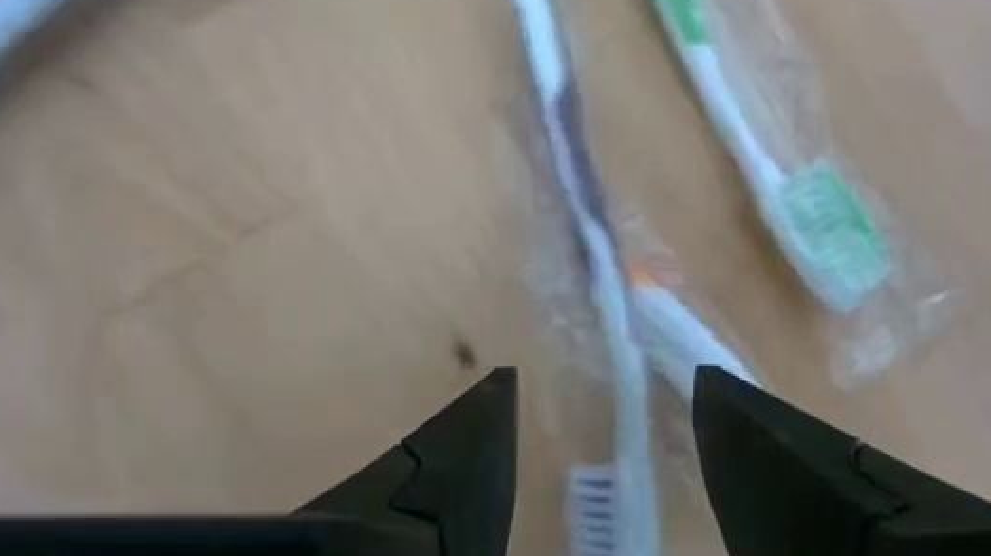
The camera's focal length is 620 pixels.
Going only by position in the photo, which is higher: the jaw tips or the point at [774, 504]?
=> The jaw tips.
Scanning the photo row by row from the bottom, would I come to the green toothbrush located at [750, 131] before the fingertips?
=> No.
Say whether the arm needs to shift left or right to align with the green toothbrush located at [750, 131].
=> Right.
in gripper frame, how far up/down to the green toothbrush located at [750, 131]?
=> Up by 4.0 centimeters.
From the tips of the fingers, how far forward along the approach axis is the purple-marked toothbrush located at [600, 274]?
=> 2.8 centimeters.
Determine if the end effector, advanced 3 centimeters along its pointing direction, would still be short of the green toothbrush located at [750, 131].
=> Yes.
